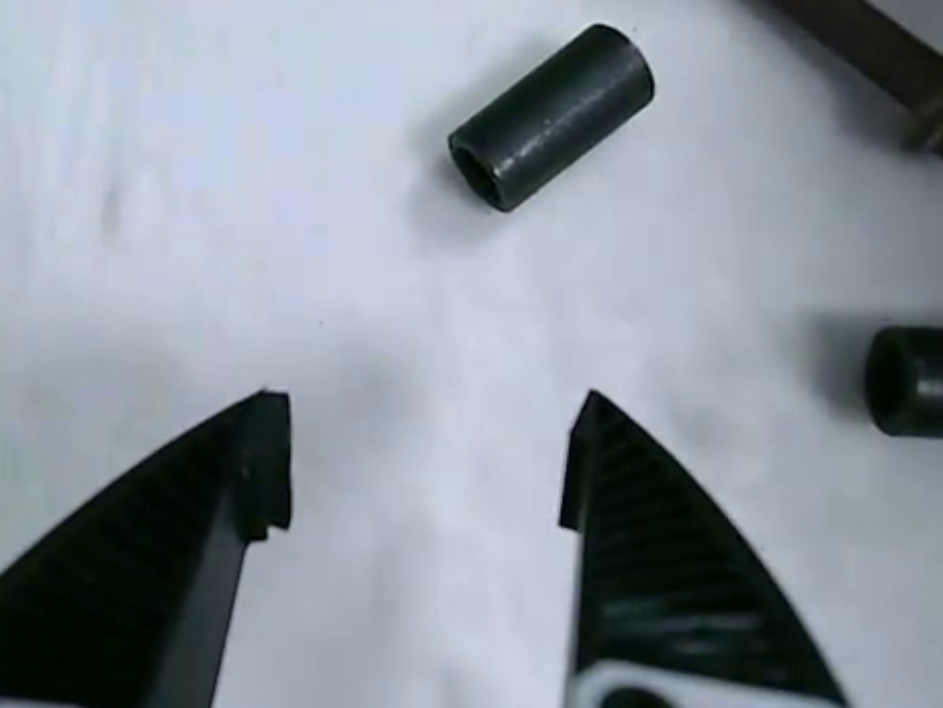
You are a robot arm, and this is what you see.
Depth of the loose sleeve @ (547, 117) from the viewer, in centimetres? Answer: approximately 16.3 centimetres
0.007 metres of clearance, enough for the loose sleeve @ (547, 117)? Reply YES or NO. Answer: NO
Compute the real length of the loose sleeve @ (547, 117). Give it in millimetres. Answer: approximately 38 millimetres
